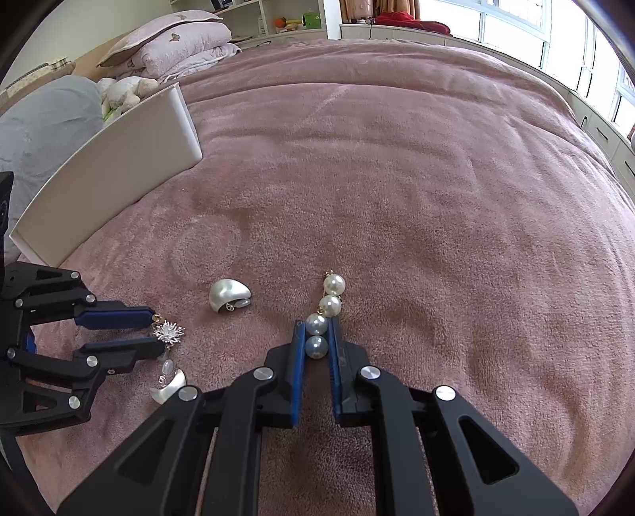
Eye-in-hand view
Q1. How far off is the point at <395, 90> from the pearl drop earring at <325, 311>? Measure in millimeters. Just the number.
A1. 342

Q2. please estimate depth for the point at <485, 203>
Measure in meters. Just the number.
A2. 0.143

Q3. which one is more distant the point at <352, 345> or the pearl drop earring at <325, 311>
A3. pearl drop earring at <325, 311>

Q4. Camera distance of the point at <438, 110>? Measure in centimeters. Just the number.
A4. 23.6

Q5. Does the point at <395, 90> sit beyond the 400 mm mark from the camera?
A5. No

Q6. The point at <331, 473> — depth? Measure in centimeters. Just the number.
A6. 7.6

